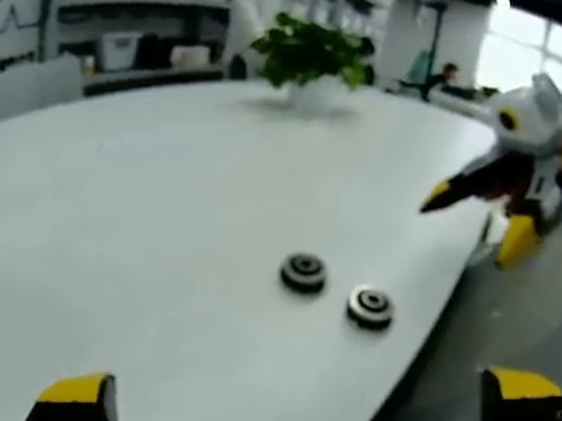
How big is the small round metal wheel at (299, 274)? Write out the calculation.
True size ≈ 4.1 cm
Endpoints: (281, 274), (325, 274)
Apparent size = 325 - 281 = 44 px
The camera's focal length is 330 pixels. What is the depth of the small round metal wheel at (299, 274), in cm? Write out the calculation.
Distance = focal length · true size / apparent size = 330 · 4.1 / 44 = 30.7 cm
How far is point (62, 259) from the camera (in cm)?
27.9
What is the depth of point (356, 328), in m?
0.267
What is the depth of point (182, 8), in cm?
218.2
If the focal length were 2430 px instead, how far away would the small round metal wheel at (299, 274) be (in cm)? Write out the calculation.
Distance = focal length · true size / apparent size = 2430 · 4.1 / 44 = 226.4 cm
